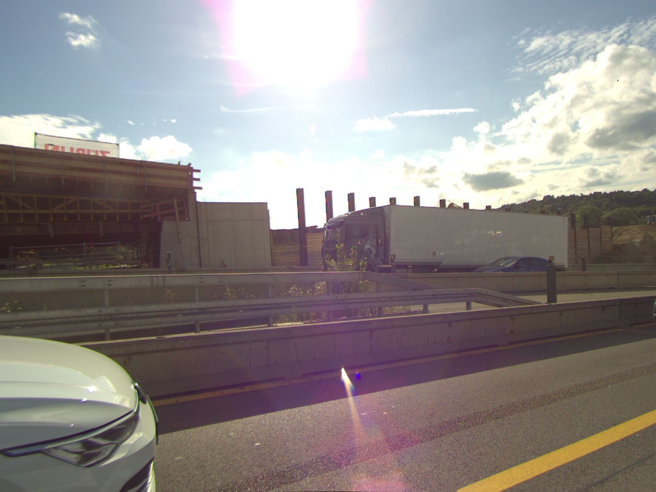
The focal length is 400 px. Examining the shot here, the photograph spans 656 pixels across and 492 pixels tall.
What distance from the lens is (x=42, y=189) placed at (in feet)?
65.8

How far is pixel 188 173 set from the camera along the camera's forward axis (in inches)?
882

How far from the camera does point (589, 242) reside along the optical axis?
48128 millimetres

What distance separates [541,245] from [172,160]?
893 inches

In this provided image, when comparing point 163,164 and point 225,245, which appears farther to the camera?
point 225,245

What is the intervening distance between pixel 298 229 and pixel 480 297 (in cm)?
1759

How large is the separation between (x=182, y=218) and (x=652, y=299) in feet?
69.8

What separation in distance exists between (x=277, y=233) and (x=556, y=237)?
19.9m

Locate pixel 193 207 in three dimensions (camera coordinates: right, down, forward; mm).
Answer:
(-7763, -2152, 23419)

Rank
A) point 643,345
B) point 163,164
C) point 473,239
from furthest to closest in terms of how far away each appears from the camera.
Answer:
point 473,239
point 163,164
point 643,345

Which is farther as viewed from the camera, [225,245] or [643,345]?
[225,245]

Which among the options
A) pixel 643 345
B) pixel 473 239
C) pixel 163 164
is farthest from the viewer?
pixel 473 239

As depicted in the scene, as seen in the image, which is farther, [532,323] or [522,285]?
[522,285]

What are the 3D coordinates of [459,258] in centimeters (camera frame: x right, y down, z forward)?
(744, 70, 2279)

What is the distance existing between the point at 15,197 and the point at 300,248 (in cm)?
1523

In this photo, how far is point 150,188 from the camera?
887 inches

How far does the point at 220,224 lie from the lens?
2437 centimetres

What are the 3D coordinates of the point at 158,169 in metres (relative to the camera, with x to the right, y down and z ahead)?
(-9.03, -3.91, 21.56)

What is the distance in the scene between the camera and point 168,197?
2280 centimetres

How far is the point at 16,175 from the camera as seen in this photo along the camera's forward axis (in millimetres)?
18746

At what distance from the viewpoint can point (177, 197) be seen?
23.0 meters

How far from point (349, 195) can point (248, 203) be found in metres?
7.48

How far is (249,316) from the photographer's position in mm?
7438
